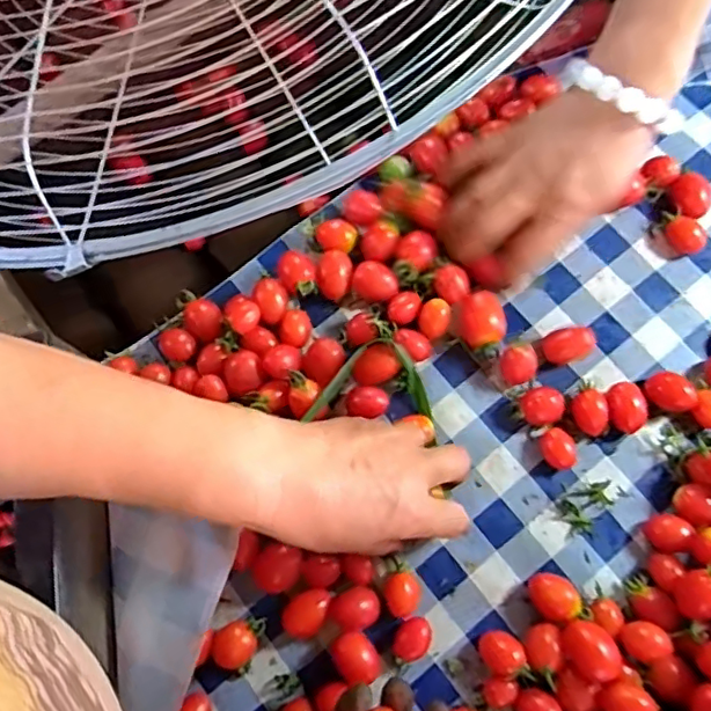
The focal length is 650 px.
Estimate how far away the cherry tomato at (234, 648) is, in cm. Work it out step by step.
Edges: (234, 621), (234, 671)
Actual span ≈ 3.1 cm
Span in pixels = 671 − 621 = 50 px
Distance = focal length × actual span / span in pixels = 650 × 3.1 / 50 = 40.3 cm
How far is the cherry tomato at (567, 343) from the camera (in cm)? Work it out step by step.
Edges: (542, 353), (595, 337)
Actual span ≈ 3.8 cm
Span in pixels = √((595 − 542)² + (353 − 337)²) = 55 px
Distance = focal length × actual span / span in pixels = 650 × 3.8 / 55 = 44.9 cm
